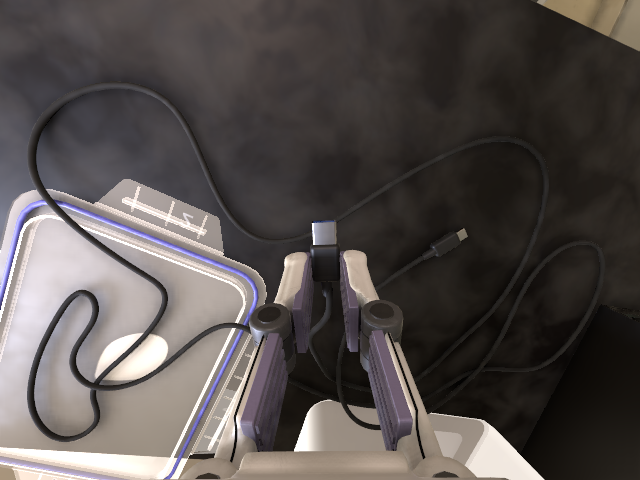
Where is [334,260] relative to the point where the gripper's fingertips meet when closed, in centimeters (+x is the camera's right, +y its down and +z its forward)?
(0.4, -1.3, 0.5)

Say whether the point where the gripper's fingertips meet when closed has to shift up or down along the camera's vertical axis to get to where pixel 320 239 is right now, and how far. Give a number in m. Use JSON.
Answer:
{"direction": "up", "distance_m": 0.024}

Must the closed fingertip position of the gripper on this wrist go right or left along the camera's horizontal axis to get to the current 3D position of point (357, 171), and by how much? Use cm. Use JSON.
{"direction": "right", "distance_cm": 2.3}

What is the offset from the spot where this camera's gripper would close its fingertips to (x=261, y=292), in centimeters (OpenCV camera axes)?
(-4.8, 1.7, 7.6)

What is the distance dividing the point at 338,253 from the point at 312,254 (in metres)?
0.013

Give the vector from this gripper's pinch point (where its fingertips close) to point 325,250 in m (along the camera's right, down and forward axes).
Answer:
(0.000, -0.018, 0.004)

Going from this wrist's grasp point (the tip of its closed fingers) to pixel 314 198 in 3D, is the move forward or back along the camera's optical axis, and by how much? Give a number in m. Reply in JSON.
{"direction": "forward", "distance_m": 0.060}

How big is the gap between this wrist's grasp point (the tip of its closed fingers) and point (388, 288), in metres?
0.104

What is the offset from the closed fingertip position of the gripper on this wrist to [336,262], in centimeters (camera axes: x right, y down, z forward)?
(0.5, -1.2, 0.6)

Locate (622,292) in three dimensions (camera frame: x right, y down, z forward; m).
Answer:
(0.281, 0.049, 0.256)

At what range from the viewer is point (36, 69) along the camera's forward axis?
0.504 feet

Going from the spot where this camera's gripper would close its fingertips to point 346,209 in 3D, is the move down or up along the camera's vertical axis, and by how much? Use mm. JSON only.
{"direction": "up", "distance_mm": 45}

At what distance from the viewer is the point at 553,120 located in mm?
199

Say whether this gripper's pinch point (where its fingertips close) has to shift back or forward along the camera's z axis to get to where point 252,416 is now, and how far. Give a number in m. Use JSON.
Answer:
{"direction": "back", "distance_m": 0.065}

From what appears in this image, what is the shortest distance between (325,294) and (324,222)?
4.0 cm

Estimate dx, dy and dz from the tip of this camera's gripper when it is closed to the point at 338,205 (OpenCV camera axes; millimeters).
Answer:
(10, -48, 64)

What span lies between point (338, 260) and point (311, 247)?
0.015m

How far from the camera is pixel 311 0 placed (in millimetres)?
160

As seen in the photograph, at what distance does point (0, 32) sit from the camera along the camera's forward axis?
147mm

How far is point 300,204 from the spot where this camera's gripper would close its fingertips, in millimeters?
79
